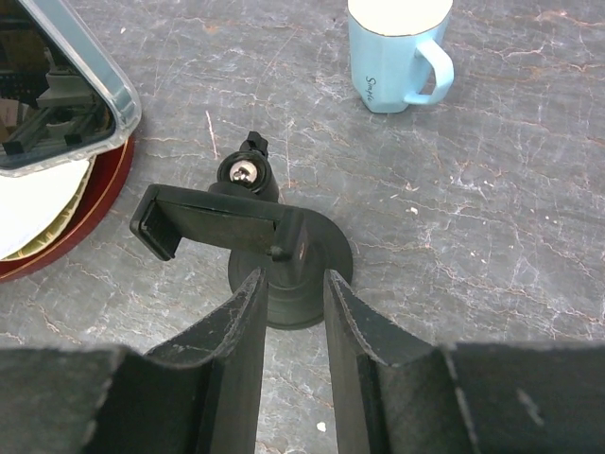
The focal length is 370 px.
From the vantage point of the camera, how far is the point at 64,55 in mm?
87

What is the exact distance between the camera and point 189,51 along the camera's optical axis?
0.464 metres

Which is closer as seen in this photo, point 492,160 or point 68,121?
point 68,121

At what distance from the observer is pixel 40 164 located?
121 millimetres

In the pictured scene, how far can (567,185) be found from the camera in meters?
0.340

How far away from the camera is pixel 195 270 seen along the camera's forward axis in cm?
35.1

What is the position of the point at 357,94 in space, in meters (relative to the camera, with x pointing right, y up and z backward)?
(0.063, 0.147, -0.408)

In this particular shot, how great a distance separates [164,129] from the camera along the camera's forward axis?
421 millimetres

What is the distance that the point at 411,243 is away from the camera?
33.6 centimetres

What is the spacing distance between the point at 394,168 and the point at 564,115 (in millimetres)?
180

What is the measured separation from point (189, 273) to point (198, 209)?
0.207 meters

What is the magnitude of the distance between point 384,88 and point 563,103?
0.634 ft

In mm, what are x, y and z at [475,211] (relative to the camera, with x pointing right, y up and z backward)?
(161, 15, -341)

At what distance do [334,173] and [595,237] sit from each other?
238 mm

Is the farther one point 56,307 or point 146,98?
point 146,98

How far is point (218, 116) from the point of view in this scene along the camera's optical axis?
41.8 cm

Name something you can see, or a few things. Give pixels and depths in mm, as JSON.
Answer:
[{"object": "flat clamp", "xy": [213, 222], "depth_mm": 163}, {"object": "phone", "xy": [57, 85], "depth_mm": 94}]

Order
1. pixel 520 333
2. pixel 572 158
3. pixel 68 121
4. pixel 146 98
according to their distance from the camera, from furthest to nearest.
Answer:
pixel 146 98 > pixel 572 158 > pixel 520 333 > pixel 68 121
